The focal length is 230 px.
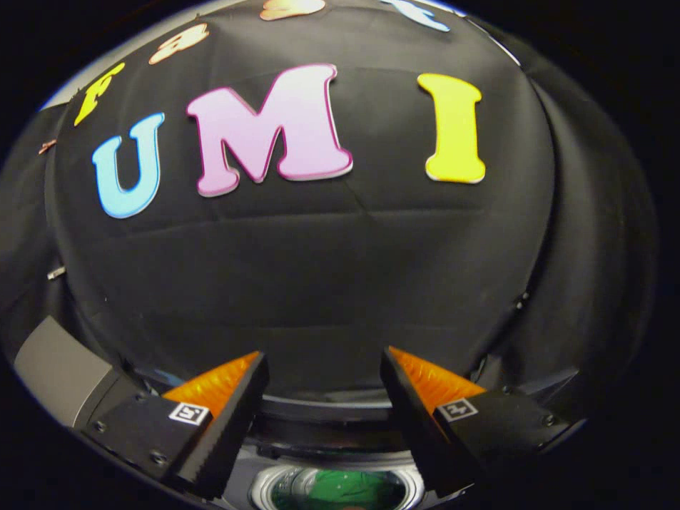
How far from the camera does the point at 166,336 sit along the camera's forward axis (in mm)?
658

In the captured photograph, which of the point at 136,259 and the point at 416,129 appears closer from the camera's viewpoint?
the point at 416,129

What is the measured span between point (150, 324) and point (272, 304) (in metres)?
0.564

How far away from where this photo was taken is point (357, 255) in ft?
1.862

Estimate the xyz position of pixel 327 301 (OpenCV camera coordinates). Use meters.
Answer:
(-0.033, 0.140, 0.606)

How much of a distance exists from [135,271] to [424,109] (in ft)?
3.342

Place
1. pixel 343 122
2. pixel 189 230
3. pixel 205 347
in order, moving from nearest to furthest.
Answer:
pixel 343 122 < pixel 189 230 < pixel 205 347

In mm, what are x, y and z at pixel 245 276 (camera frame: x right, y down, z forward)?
(-251, 64, 583)

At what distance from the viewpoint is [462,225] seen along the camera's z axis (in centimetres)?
54.4

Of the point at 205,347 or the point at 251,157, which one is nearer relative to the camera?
the point at 251,157

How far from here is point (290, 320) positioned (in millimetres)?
625

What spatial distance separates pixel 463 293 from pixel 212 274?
2.347 feet

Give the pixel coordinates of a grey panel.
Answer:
(56, 369)

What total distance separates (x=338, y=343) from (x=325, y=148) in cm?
59.6

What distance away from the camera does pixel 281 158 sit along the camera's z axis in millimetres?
472

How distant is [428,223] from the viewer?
0.542 meters

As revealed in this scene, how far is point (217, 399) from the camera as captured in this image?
74 millimetres

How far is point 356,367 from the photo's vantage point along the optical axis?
2.211 feet

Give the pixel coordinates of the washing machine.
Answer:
(320, 412)
